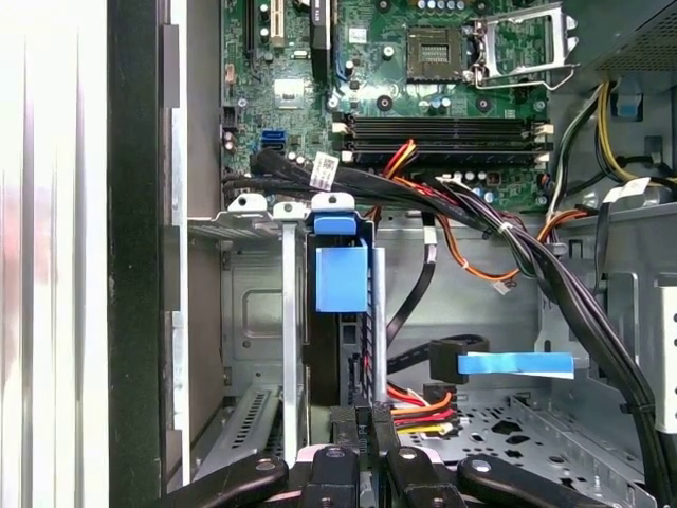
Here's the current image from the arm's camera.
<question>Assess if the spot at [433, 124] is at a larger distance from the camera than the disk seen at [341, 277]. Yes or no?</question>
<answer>Yes</answer>
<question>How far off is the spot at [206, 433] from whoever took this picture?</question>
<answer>Approximately 25 cm</answer>
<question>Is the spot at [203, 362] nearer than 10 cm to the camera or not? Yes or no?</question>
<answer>No</answer>
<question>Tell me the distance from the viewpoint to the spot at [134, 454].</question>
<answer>Approximately 15 cm</answer>
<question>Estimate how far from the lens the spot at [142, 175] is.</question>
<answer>Approximately 15 cm</answer>
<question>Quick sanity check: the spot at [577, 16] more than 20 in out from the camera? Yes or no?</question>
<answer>No</answer>
